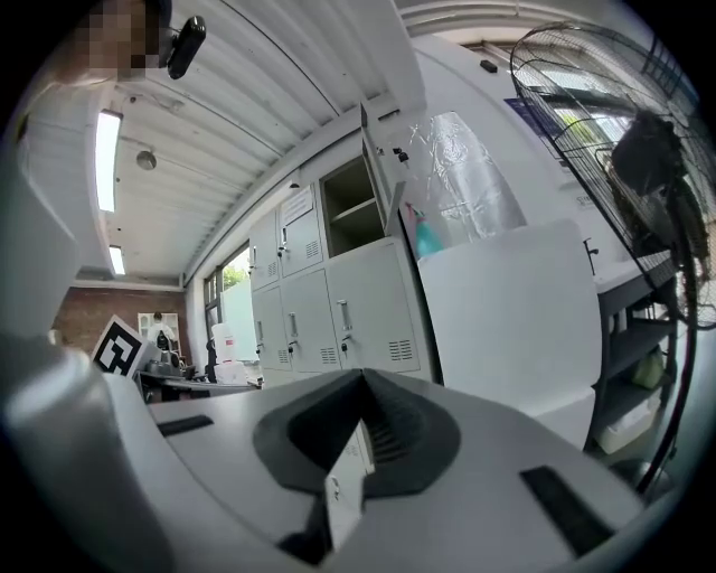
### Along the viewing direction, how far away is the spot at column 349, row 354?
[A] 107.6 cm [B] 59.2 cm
B

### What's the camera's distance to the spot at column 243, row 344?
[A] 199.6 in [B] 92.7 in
B

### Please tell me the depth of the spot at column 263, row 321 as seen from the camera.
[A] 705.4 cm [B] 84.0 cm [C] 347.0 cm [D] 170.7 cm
B

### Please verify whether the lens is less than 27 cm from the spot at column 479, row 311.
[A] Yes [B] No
B

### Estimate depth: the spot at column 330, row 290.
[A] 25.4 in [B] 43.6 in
A

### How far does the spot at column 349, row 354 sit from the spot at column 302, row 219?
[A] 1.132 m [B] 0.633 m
B

